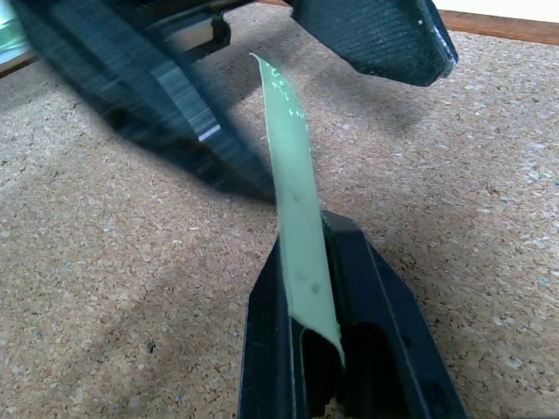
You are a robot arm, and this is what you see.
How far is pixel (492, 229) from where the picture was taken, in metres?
0.102 metres

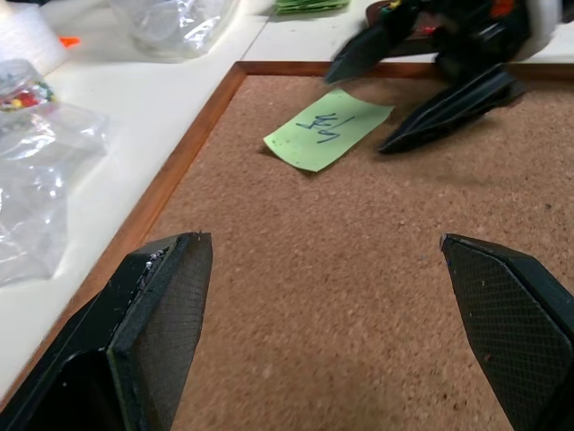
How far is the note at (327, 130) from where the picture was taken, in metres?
0.235 metres

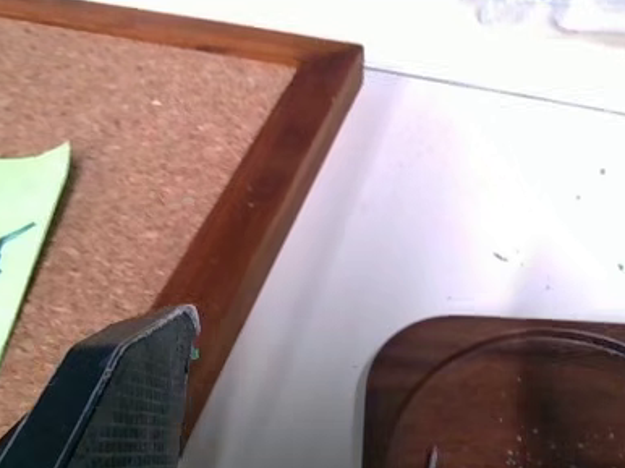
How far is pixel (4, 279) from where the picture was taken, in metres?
0.165 metres

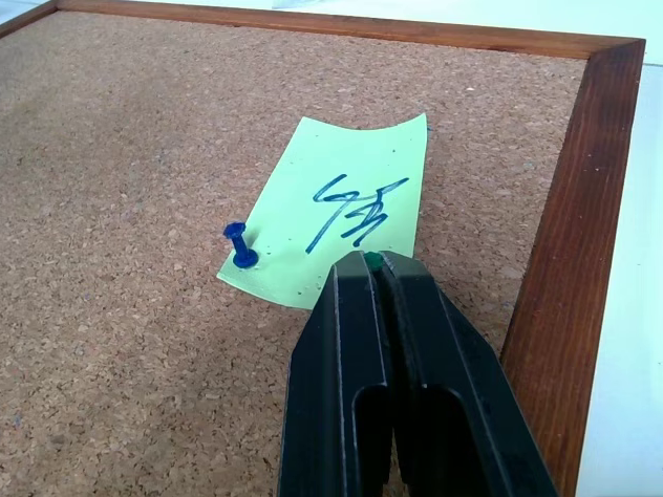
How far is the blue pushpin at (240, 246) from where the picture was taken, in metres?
0.119 metres

